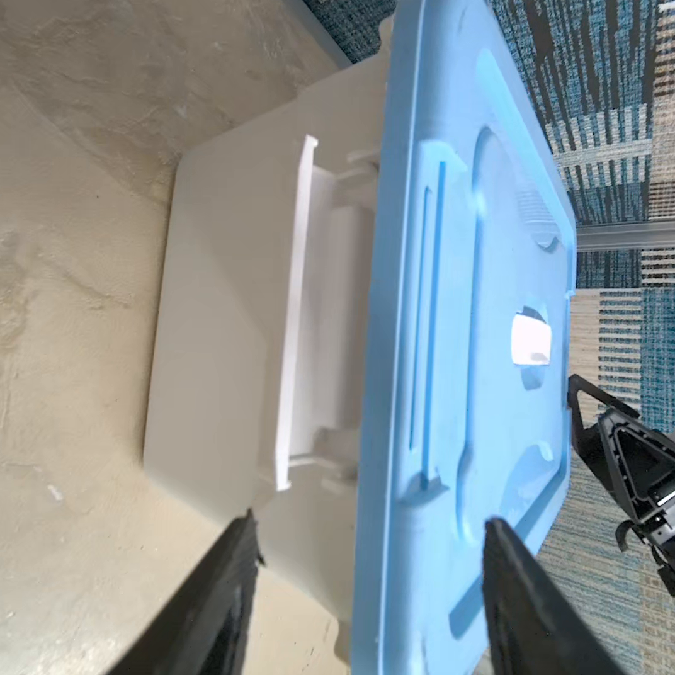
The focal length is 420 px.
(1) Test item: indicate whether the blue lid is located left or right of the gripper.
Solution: Going by the photo, right.
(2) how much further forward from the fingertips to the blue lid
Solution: The blue lid: 2.6 inches.
